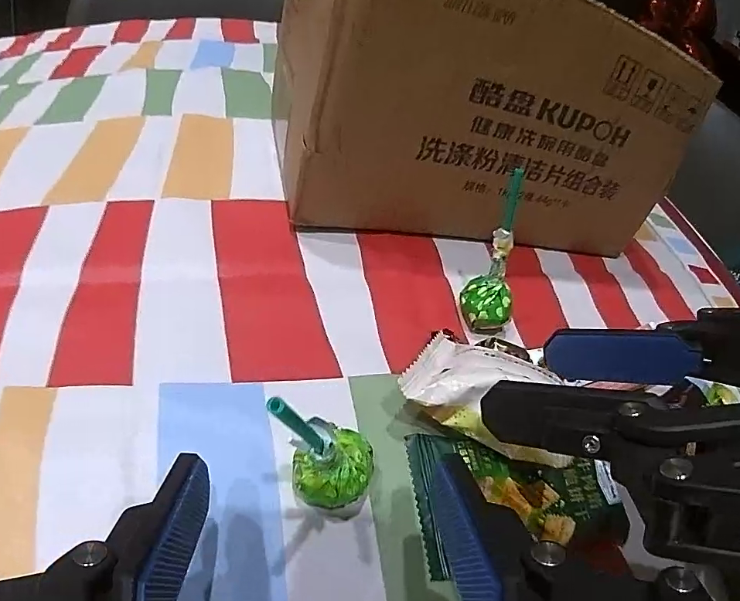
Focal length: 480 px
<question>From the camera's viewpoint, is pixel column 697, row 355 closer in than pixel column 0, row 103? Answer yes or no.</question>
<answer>yes</answer>
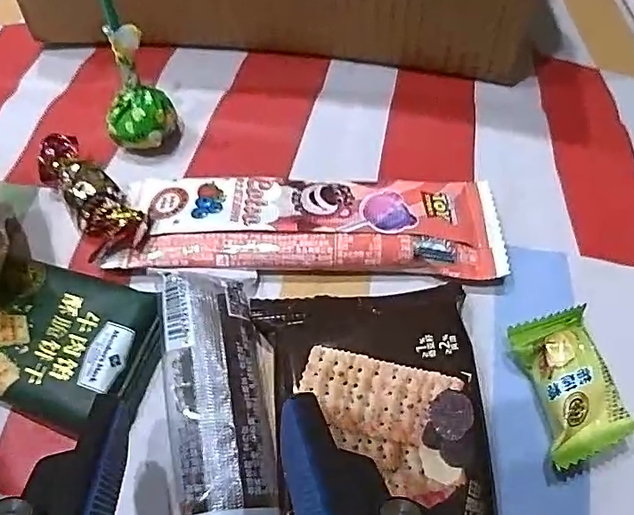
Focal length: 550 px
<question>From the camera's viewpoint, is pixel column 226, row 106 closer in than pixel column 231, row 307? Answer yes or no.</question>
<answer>no</answer>
